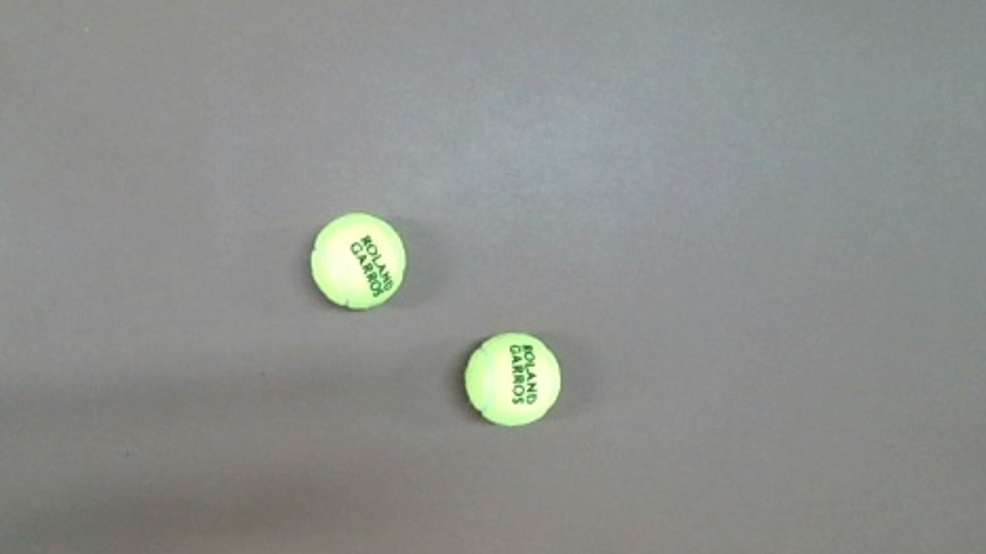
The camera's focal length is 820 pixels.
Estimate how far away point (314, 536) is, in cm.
66.6
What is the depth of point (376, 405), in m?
0.648
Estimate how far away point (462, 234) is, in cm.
62.4
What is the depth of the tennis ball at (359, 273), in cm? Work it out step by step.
Physical size ≈ 6.7 cm
Edges: (359, 213), (359, 308)
Size in pixels = 308 - 213 = 95 px
Distance from the camera = focal length * physical size / size in pixels = 820 * 6.7 / 95 = 57.8 cm
